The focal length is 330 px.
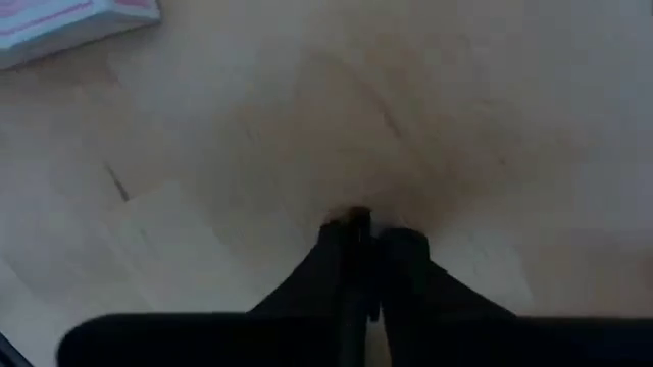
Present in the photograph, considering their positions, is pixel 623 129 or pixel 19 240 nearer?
pixel 623 129

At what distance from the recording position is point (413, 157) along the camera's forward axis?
8.9 cm

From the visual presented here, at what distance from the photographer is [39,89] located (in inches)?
3.57

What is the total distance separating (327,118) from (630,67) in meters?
0.072

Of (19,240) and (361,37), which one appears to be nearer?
(361,37)

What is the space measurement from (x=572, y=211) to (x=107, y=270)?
0.146 m

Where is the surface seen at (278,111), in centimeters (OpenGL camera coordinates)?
(-1.3, 1.9, -8.7)

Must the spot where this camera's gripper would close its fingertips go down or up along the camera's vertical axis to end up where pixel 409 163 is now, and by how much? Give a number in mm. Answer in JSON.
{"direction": "up", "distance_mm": 24}

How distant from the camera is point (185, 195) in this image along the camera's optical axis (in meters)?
0.099

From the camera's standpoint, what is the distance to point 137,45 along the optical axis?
8.4cm

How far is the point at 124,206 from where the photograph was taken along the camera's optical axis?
0.335 feet

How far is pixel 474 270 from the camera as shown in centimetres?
10.1

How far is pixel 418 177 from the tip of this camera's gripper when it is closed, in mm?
31

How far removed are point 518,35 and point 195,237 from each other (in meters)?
0.103

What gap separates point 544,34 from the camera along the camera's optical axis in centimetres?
7.6

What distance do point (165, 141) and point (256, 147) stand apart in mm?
26

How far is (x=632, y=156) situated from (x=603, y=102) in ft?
0.057

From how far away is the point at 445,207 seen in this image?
9.4cm

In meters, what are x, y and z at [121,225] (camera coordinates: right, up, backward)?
(-0.066, -0.013, -0.105)

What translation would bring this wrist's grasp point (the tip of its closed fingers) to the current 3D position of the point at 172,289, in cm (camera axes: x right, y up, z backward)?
(-6.3, -1.7, -0.3)

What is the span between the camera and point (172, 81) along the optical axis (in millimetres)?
87

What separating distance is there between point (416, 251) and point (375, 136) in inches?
1.24

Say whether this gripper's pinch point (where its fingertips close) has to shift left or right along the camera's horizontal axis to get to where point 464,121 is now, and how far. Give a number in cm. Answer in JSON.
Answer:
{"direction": "right", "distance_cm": 2.4}

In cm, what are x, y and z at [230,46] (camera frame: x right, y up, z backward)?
(-2.4, 3.4, -8.2)
